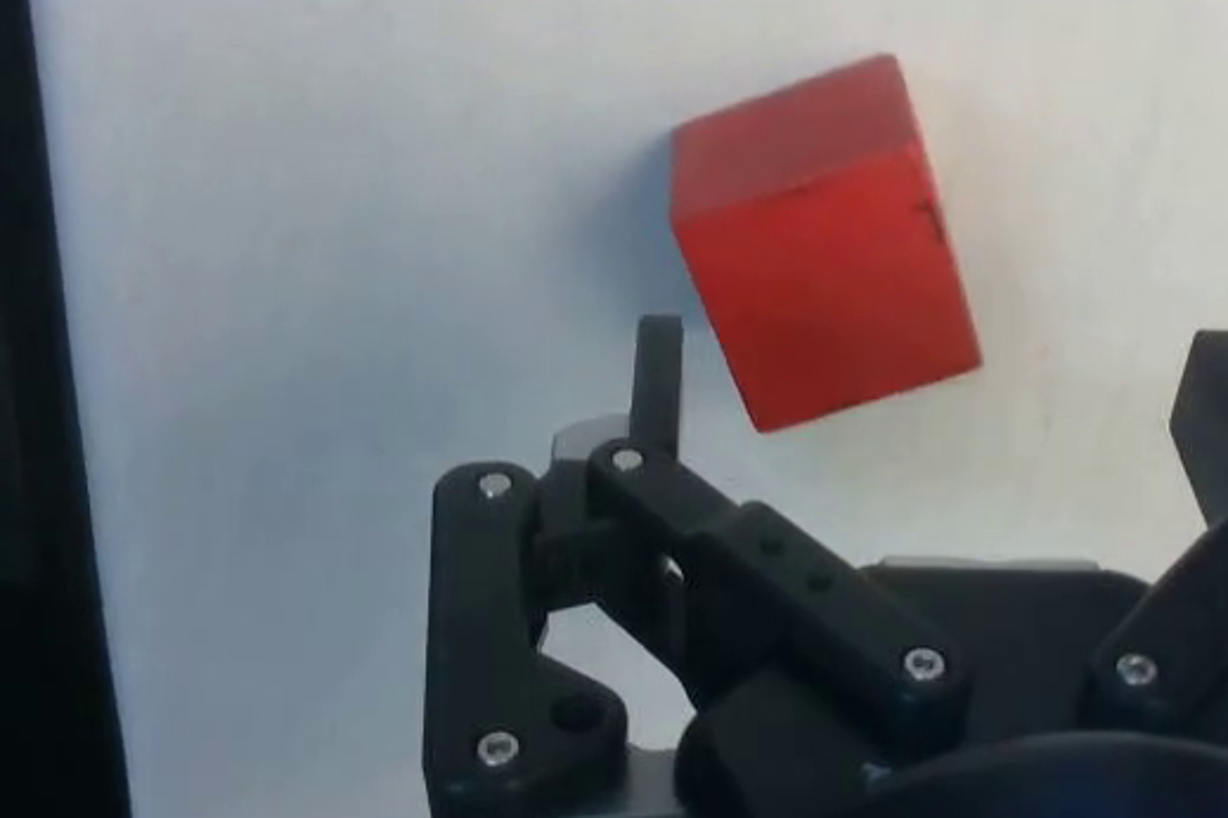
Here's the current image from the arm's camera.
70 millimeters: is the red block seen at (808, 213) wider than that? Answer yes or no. No.
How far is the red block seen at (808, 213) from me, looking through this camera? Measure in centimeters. 26.5 centimeters.
